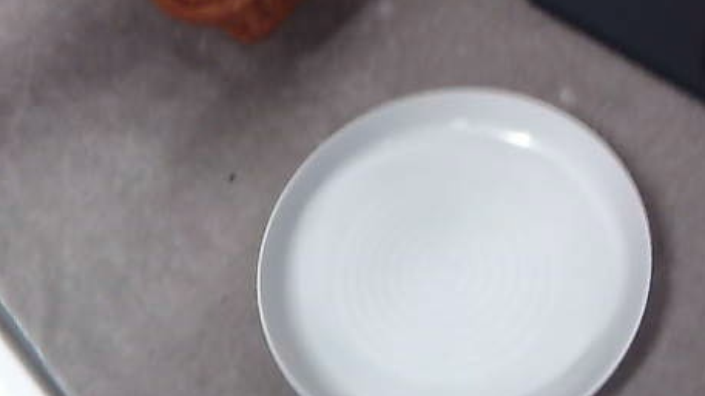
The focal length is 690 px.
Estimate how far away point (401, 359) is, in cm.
33.8
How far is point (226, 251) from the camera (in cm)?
39.4
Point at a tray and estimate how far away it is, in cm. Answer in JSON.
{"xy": [657, 13], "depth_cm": 36.0}
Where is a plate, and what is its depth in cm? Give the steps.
Position in the image: (458, 268)
Opposite edges: (256, 271), (651, 271)
Size in the image = 651 - 256 = 395 px
Physical size: about 18.5 cm
Depth = focal length * physical size / size in the image = 690 * 18.5 / 395 = 32.3 cm
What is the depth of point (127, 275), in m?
0.410
